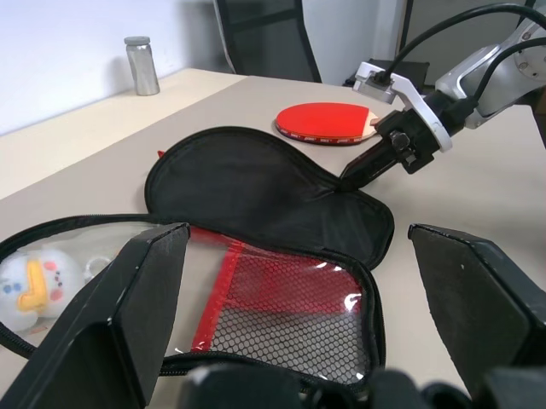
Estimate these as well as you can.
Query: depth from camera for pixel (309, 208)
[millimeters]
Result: 354
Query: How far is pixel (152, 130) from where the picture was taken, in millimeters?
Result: 539
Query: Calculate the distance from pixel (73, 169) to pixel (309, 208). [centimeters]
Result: 31.1
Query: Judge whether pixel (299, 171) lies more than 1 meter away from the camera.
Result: no
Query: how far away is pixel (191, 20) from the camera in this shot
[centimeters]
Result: 86.0
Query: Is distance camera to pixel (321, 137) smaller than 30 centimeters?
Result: no
